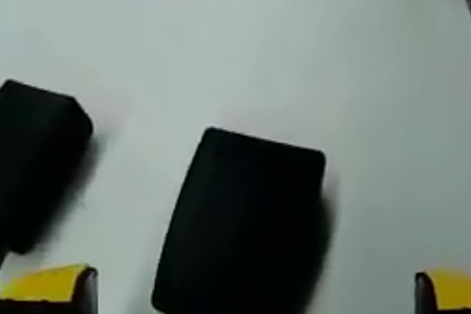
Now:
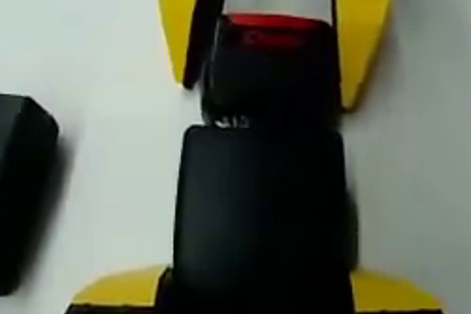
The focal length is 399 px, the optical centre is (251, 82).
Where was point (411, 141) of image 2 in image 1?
[393, 182]
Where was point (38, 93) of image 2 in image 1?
[81, 99]
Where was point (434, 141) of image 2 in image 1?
[414, 185]
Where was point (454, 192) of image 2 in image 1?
[426, 231]
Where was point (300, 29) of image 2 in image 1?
moved
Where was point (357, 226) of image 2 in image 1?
[329, 246]
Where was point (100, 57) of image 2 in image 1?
[139, 78]
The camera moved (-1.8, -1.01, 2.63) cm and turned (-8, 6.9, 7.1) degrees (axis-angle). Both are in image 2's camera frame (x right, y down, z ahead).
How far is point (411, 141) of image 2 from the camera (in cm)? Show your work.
Match in image 1: (393, 182)
Lens distortion: too large to triangulate
Depth ≈ 14.8 cm
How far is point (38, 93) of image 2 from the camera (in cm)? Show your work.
Match in image 1: (81, 99)
Lens distortion: too large to triangulate
Depth ≈ 16.3 cm
